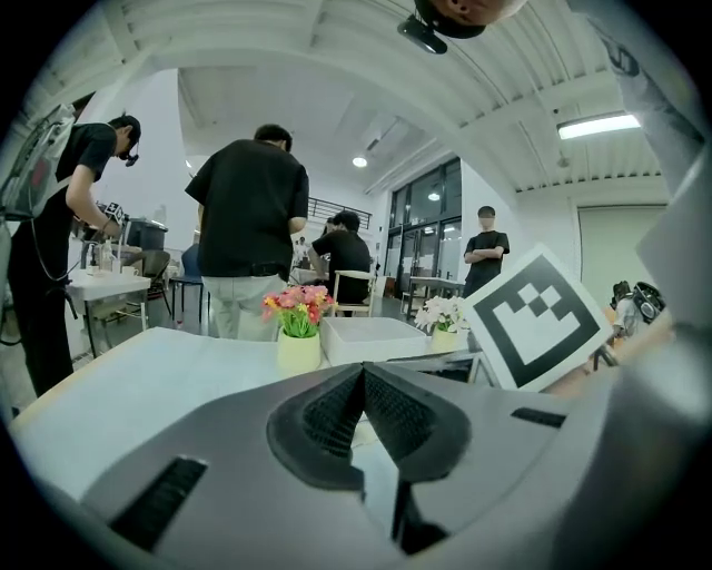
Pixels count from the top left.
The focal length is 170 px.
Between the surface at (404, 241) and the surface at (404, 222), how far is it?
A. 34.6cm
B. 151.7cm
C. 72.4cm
C
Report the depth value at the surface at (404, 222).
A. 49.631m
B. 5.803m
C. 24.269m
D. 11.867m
B
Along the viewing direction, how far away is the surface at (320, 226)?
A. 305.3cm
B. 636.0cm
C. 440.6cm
B
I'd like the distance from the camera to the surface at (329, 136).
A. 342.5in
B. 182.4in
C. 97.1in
B
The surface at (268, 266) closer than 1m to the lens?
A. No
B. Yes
B
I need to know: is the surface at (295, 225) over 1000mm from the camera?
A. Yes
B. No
B
